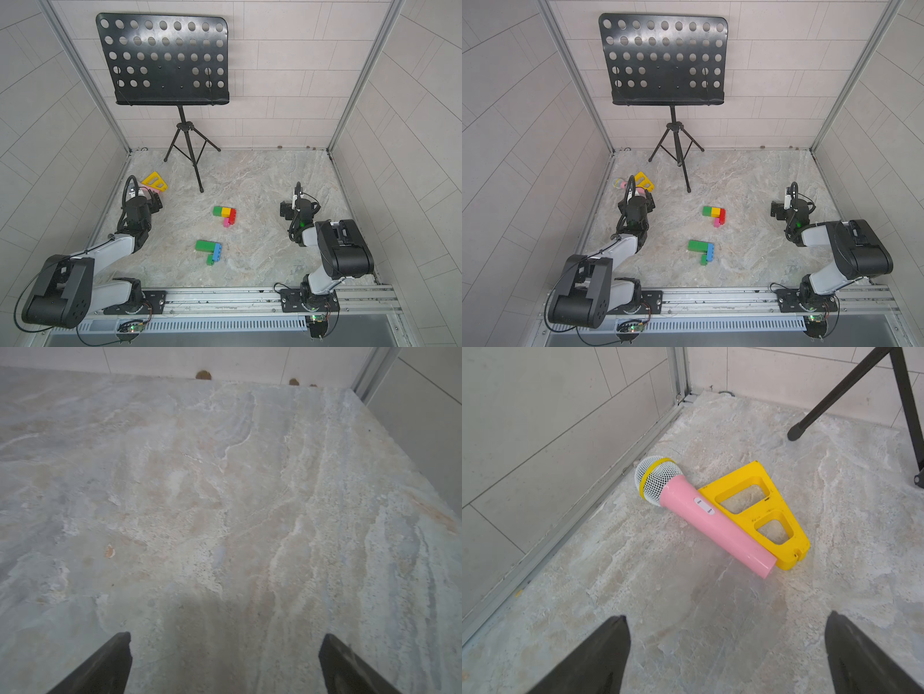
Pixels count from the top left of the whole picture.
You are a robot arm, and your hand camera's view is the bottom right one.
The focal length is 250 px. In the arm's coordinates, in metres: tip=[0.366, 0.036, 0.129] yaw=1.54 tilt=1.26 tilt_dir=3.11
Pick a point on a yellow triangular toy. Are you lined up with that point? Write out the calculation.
Yellow triangular toy: at (752, 505)
Where the gripper would land, going straight down: (726, 683)
Gap right in the image ≈ 0.029 m
Gap up in the image ≈ 0.154 m
Image right, in the arm's axes = (cos(yaw), sin(yaw)) = (cos(1.54), sin(1.54)) = (0.031, 1.000)
Image up, in the arm's axes = (-sin(yaw), cos(yaw)) = (-1.000, 0.031)
Move = gap right * image right + gap up * image up = 0.029 * (0.031, 1.000) + 0.154 * (-1.000, 0.031) = (-0.153, 0.034) m
New position = tip + move = (0.366, 0.036) + (-0.153, 0.034) = (0.213, 0.070) m
Distance to move = sqrt((-0.153)^2 + 0.034^2) = 0.157 m
Lined up (within 0.02 m)? 0.157 >= 0.02, so no
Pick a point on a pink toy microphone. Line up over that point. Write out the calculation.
Pink toy microphone: at (703, 516)
Where the gripper would land, going straight down: (726, 683)
Gap right in the image ≈ -0.024 m
Gap up in the image ≈ 0.118 m
Image right, in the arm's axes = (cos(yaw), sin(yaw)) = (cos(1.54), sin(1.54)) = (0.031, 1.000)
Image up, in the arm's axes = (-sin(yaw), cos(yaw)) = (-1.000, 0.031)
Move = gap right * image right + gap up * image up = -0.024 * (0.031, 1.000) + 0.118 * (-1.000, 0.031) = (-0.119, -0.020) m
New position = tip + move = (0.366, 0.036) + (-0.119, -0.020) = (0.247, 0.016) m
Distance to move = sqrt((-0.119)^2 + (-0.020)^2) = 0.121 m
Lined up before the move (within 0.02 m)? 0.121 >= 0.02, so no
